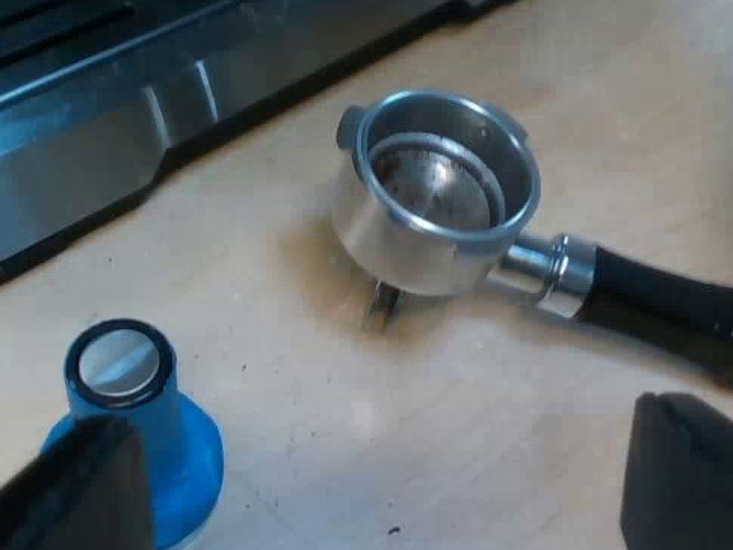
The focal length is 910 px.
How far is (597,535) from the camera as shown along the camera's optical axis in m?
0.282

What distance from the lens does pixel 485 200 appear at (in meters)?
0.295

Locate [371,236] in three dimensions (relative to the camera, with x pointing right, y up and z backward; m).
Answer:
(0.001, 0.011, -0.272)

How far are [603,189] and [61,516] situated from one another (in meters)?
0.311

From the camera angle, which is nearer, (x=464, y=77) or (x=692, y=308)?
(x=692, y=308)

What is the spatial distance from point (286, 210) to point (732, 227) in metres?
0.178

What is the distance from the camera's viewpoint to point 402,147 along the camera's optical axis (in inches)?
11.60

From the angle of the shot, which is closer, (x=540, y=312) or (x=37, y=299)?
(x=37, y=299)

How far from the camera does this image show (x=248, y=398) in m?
0.291

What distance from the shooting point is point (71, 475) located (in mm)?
97

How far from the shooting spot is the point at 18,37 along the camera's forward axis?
0.288 m

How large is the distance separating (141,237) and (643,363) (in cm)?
18.1

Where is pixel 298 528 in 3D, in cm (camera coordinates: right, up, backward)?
(-2.0, -7.4, -26.9)

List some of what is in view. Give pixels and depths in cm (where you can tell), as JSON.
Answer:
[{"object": "machine", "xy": [170, 33], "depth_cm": 30.2}, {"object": "bench", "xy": [623, 64], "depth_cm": 41.7}, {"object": "holder", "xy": [436, 201], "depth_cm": 29.1}, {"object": "tamper", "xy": [147, 441]}]

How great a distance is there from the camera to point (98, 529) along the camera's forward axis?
100 mm

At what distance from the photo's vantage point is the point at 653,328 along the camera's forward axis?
30.2cm

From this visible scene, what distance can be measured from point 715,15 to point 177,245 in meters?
0.293

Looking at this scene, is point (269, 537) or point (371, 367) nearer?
point (269, 537)
